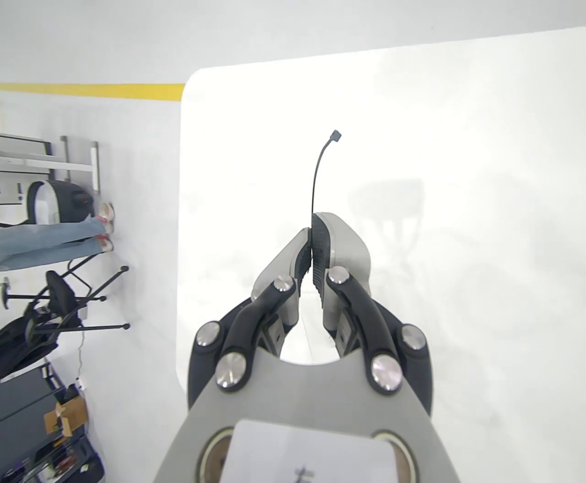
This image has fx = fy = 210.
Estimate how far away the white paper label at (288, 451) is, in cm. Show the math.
Physical span ≈ 3.7 cm
Edges: (228, 451), (393, 451)
Span in the image = 393 - 228 = 165 px
Depth = focal length × physical span / span in the image = 210 × 3.7 / 165 = 4.7 cm
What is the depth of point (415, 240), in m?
0.197
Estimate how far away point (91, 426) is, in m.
2.949
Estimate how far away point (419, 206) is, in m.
0.193
